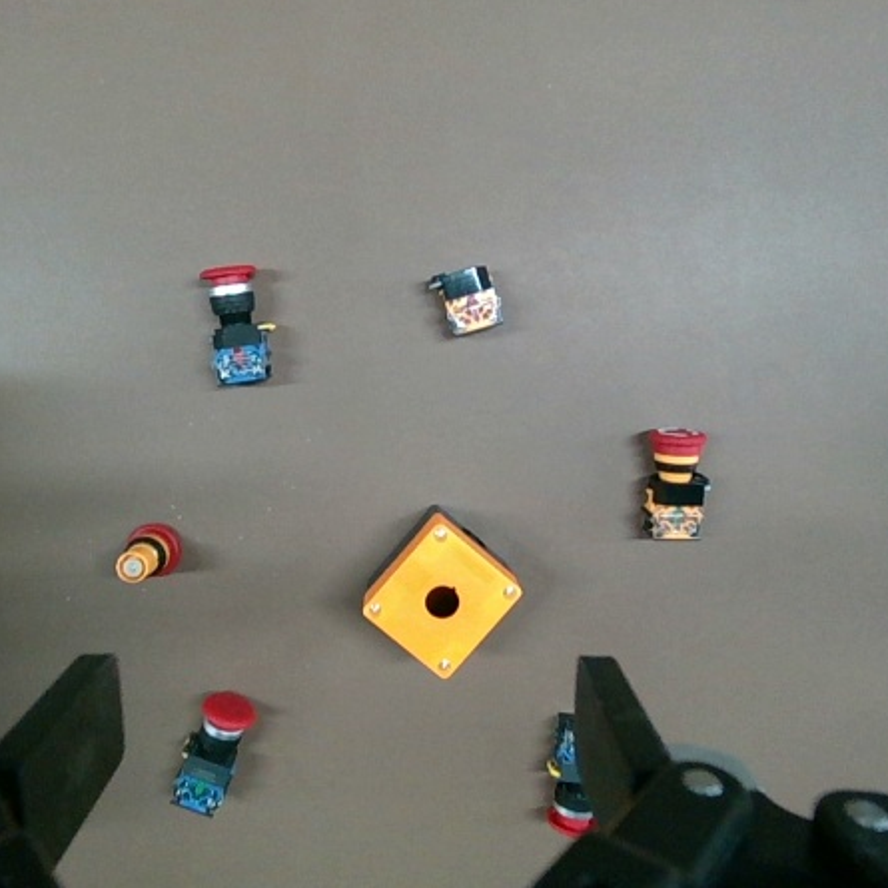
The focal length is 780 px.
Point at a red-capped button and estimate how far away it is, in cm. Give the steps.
Position in the image: (228, 709)
Edges: (202, 711), (254, 711)
Apparent span = 254 − 202 = 52 px
True span ≈ 3.6 cm
Distance = focal length × true span ÷ apparent span = 780 × 3.6 ÷ 52 = 54.0 cm
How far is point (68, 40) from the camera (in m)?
0.512
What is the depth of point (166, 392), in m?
0.535
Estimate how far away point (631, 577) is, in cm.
55.3
